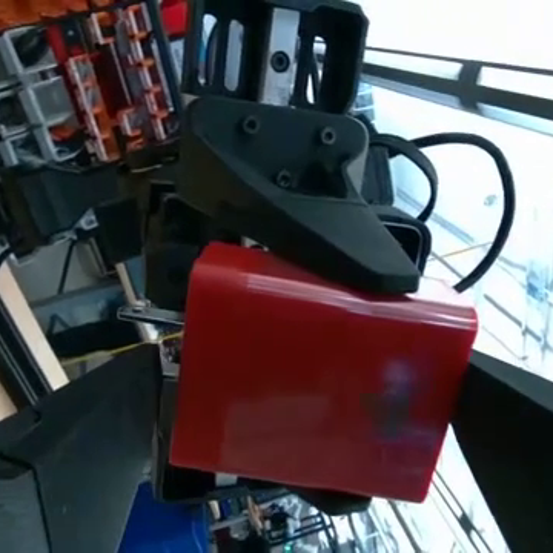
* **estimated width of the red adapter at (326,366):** 2.1 inches
